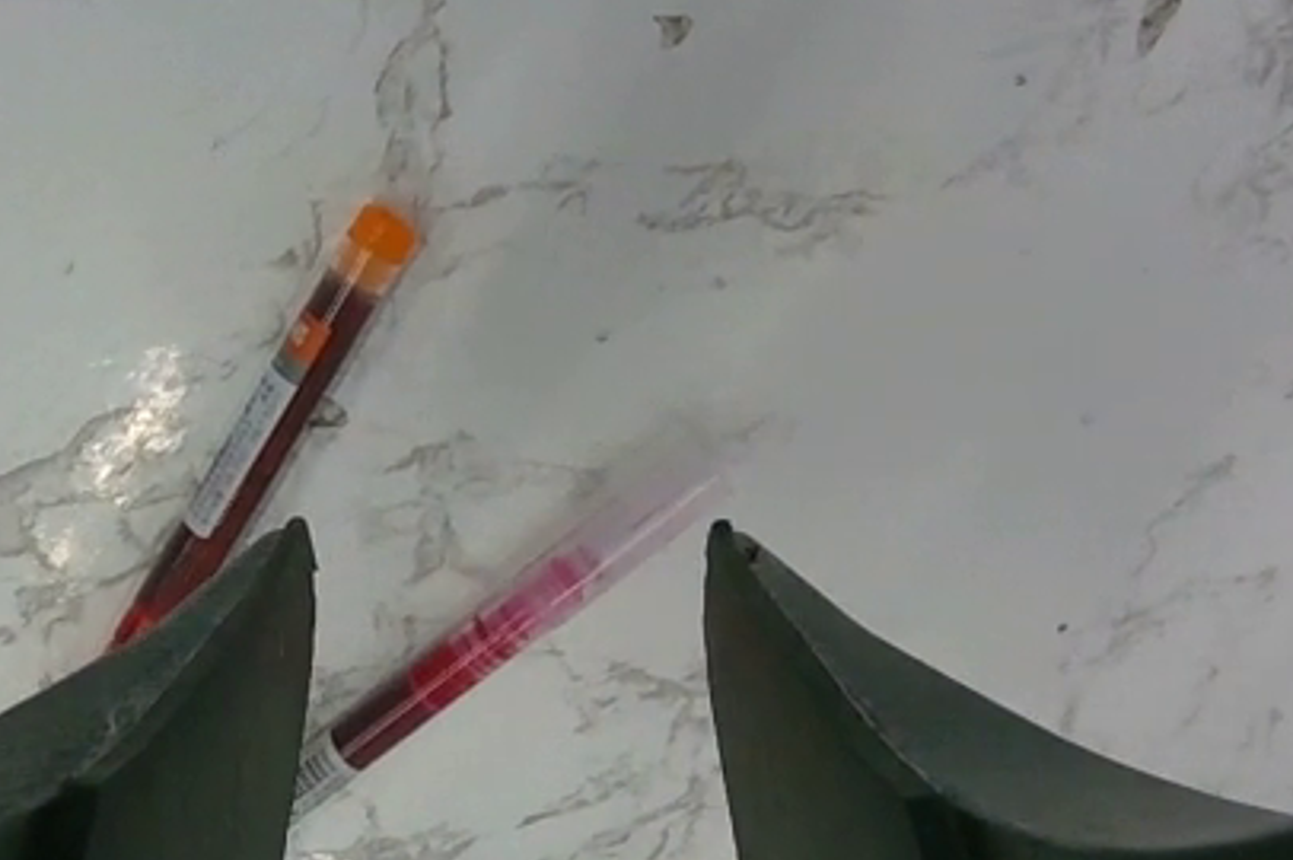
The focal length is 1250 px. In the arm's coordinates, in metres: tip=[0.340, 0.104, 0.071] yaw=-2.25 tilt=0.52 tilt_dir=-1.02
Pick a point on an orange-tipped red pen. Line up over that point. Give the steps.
Orange-tipped red pen: pixel (275, 425)
Spot straight below the gripper: (442, 385)
Gap right in the image ≈ -0.026 m
Gap up in the image ≈ -0.001 m
Image right, in the arm's axes = (cos(yaw), sin(yaw)) = (cos(-2.25), sin(-2.25)) = (-0.628, -0.778)
Image up, in the arm's axes = (-sin(yaw), cos(yaw)) = (0.778, -0.628)
Move = gap right × image right + gap up × image up = -0.026 × (-0.628, -0.778) + (-0.001) × (0.778, -0.628) = (0.016, 0.021) m
Target = tip + move = (0.340, 0.104) + (0.016, 0.021) = (0.356, 0.125) m
Length of the move = √(0.016² + 0.021²) = 0.026 m
Lined up before moving (within 0.02 m)? 0.026 ≥ 0.02, so no
